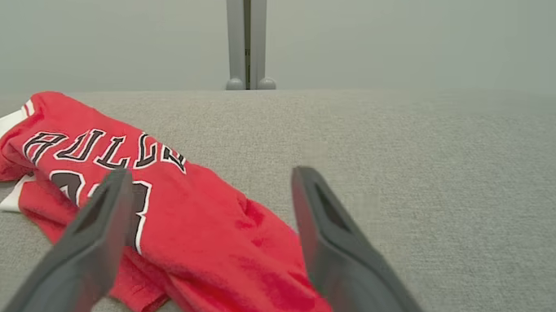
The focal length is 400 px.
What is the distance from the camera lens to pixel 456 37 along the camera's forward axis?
868mm

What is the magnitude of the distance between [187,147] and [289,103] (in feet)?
0.532

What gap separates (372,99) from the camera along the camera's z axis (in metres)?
0.514

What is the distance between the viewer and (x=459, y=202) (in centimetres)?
34.0

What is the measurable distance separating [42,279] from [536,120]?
0.516 metres

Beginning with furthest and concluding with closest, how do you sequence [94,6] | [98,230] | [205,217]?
[94,6]
[205,217]
[98,230]

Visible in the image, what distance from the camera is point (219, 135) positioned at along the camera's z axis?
0.410m

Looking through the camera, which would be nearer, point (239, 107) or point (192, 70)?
point (239, 107)

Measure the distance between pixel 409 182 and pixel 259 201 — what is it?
0.412 ft

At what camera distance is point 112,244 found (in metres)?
0.085

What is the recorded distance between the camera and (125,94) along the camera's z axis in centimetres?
52.8

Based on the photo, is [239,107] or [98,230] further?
[239,107]

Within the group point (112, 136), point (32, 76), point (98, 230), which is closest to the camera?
point (98, 230)

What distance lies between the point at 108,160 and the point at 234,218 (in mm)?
120

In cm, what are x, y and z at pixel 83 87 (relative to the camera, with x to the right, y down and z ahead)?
(-46.2, -16.4, 89.9)

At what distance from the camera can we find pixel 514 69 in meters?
0.905

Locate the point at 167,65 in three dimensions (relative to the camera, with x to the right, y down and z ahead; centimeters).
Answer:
(-24.8, -20.5, 88.5)

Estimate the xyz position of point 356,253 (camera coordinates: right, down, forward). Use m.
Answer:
(0.015, 0.019, 0.085)

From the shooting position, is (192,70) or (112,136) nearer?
(112,136)

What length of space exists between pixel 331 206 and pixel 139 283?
0.612 feet

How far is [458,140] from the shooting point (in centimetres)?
42.3

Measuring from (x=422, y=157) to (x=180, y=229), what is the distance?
245 millimetres

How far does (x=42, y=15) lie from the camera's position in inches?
31.86
